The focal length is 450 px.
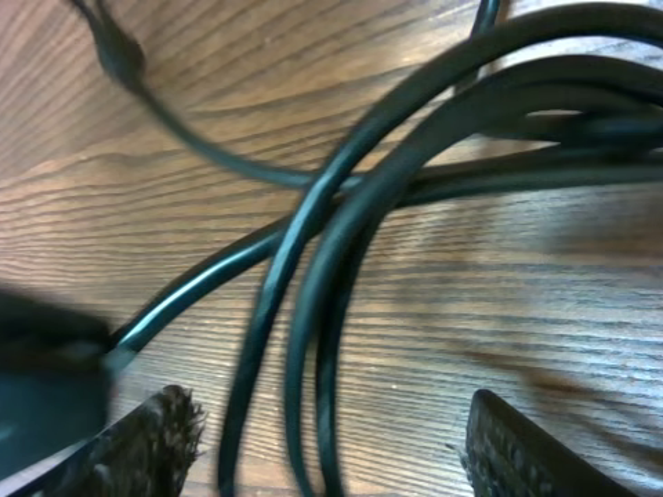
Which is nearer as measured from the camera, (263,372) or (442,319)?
(442,319)

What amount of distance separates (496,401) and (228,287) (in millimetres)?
137

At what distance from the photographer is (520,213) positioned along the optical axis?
12.7cm

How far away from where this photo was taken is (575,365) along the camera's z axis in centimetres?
12.8

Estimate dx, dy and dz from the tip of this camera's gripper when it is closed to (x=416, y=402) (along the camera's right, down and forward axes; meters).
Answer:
(0.030, 0.021, 0.065)

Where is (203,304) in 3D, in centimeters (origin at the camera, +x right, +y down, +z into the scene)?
(-5.9, 2.6, 21.0)

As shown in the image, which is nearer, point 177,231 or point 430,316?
point 430,316

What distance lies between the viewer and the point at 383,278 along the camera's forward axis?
0.510ft

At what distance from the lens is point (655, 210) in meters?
0.110

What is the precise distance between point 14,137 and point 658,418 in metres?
0.338

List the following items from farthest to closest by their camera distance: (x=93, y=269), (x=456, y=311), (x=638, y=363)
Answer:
(x=93, y=269), (x=456, y=311), (x=638, y=363)

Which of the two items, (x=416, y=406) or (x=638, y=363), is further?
(x=416, y=406)

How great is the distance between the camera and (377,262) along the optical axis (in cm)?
15.5

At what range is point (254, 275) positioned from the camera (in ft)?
0.619

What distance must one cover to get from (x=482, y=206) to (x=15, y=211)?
0.972 ft

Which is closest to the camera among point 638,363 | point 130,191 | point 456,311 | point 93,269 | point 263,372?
point 638,363

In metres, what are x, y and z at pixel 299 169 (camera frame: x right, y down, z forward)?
(-0.012, -0.029, 0.164)

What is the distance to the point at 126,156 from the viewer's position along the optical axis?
21.7 centimetres

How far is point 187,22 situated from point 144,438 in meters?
0.163

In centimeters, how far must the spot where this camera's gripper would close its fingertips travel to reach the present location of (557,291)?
7.4

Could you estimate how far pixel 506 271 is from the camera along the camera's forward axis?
0.435 feet

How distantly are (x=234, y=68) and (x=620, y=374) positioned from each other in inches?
6.42

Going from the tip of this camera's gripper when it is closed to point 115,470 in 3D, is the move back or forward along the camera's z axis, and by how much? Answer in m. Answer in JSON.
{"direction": "back", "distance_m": 0.033}

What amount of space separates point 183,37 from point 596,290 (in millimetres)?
174

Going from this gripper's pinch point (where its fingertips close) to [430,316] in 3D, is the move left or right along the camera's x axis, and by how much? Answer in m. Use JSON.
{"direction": "right", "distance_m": 0.032}

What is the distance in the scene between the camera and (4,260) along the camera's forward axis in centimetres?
31.7

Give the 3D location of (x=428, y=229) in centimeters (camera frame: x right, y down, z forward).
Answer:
(3.1, -0.6, 14.3)
